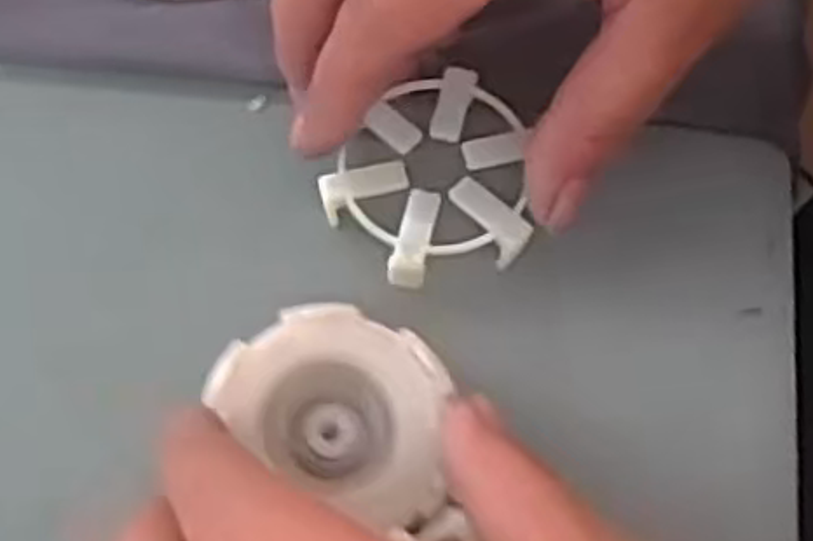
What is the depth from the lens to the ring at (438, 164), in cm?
29.4
